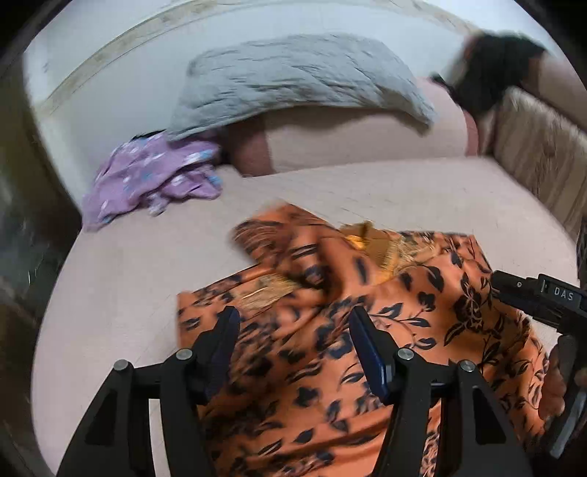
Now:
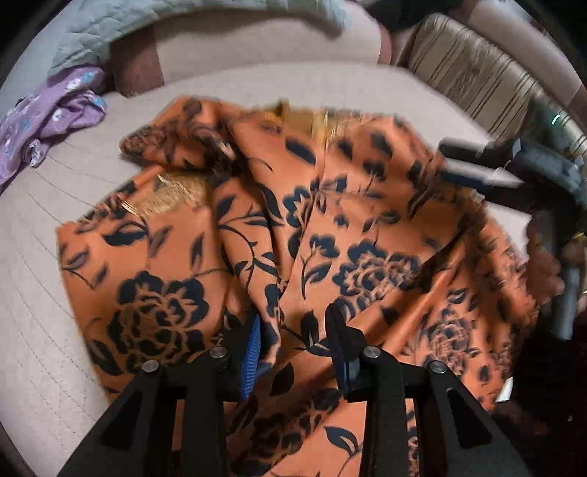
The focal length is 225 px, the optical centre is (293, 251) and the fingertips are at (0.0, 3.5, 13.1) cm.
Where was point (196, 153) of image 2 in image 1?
[296, 270]
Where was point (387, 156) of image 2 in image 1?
[438, 292]
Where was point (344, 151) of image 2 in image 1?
[405, 283]
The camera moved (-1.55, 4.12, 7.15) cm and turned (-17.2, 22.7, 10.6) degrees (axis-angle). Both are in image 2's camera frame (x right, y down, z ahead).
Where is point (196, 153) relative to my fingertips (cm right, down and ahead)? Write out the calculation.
Match in image 1: (296, 270)
Lens distortion: too large to triangulate
Depth ≈ 18.1 cm
Right of the camera ≈ -9.0 cm
Down from the camera ≈ -9.1 cm
Offset = (right, down, depth) - fingertips = (-9.0, -9.1, 18.1) - (0.0, 3.5, 13.1) = (-9.0, -12.6, 5.0) cm
Between the fingers? no
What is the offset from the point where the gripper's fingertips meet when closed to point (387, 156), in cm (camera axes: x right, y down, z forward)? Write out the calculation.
Match in image 1: (438, 292)
Lens distortion: too large to triangulate
Depth ≈ 21.7 cm
Right of the camera ≈ 10.4 cm
Down from the camera ≈ -10.5 cm
Offset = (right, down, depth) - fingertips = (10.4, -10.5, 21.7) - (0.0, 3.5, 13.1) = (10.4, -14.0, 8.6) cm
Between the fingers? no
